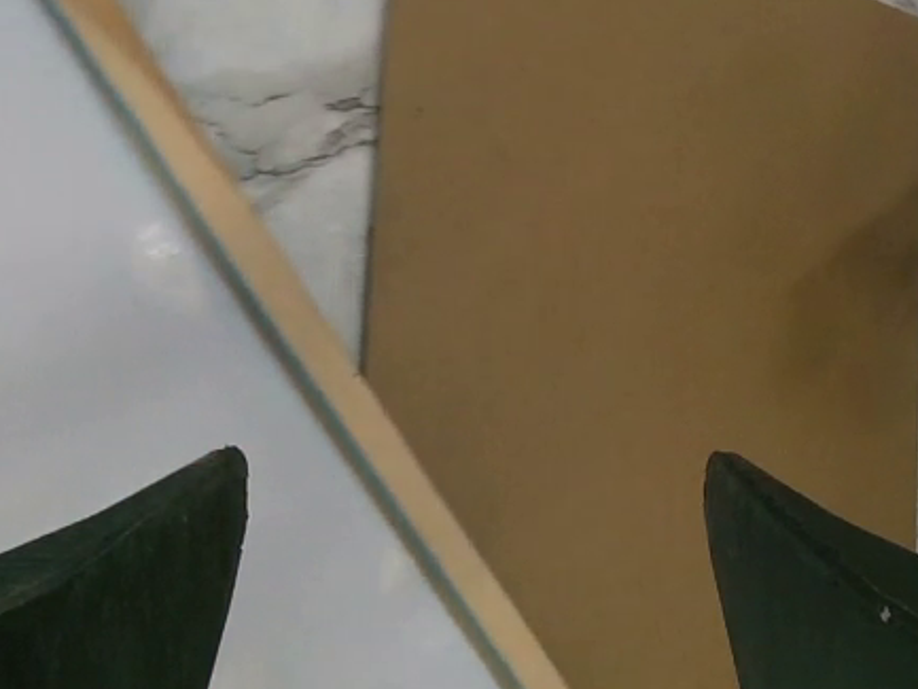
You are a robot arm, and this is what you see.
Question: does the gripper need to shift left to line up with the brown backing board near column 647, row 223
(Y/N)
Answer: N

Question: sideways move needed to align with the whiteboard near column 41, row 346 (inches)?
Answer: 5 in left

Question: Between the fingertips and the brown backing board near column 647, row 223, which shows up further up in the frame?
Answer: the brown backing board near column 647, row 223

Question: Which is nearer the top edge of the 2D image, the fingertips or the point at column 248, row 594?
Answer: the fingertips

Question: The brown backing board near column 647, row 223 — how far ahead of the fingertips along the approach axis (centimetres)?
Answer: 20 cm

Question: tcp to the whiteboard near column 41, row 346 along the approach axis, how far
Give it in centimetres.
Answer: 9 cm

